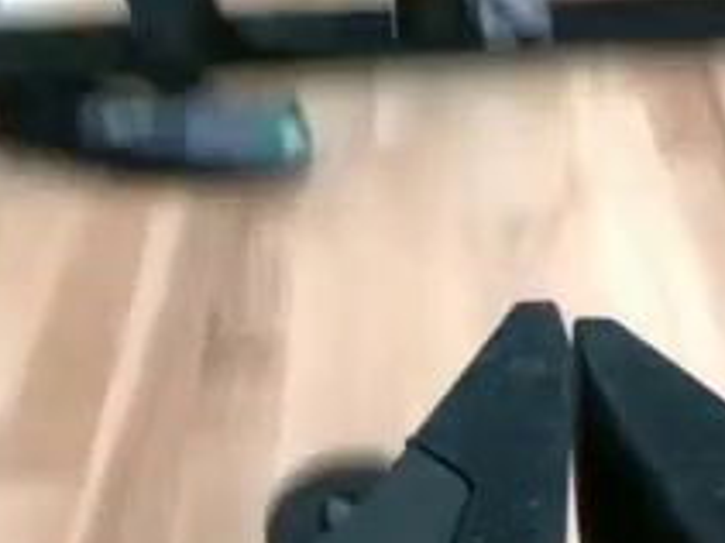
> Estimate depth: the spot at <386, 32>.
79.1 centimeters
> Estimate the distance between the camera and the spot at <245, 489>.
52.0 centimeters
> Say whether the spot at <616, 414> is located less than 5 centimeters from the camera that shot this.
No
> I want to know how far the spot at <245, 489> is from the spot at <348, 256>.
16.4 centimeters
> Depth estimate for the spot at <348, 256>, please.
63.6 centimeters
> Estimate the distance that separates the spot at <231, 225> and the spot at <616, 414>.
58.9 centimeters
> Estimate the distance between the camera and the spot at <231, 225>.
66.3 centimeters
